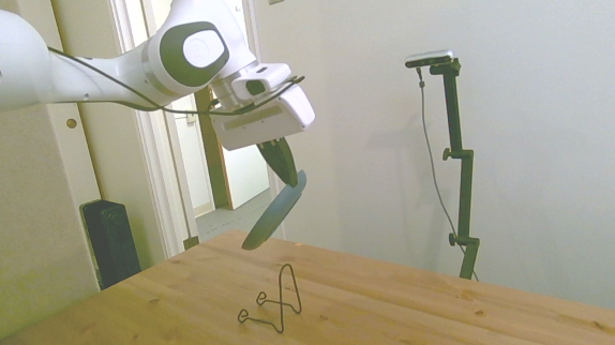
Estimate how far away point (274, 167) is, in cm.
75.7
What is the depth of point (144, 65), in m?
0.59
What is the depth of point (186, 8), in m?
0.61
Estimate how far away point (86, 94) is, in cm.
58.6
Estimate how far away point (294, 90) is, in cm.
65.9
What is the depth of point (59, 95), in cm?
53.3
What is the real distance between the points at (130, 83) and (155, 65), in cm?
7.9
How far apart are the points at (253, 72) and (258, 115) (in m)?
0.07
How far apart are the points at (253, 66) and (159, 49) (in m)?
0.16
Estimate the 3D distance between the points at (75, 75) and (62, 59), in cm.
2.5
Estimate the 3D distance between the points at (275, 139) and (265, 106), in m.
0.07
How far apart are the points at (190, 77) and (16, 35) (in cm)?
20.9
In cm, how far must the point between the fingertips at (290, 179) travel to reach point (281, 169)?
2.8
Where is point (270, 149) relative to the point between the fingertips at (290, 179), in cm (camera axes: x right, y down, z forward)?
-3.6, -5.3, -3.3
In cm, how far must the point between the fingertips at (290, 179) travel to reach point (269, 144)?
8.2
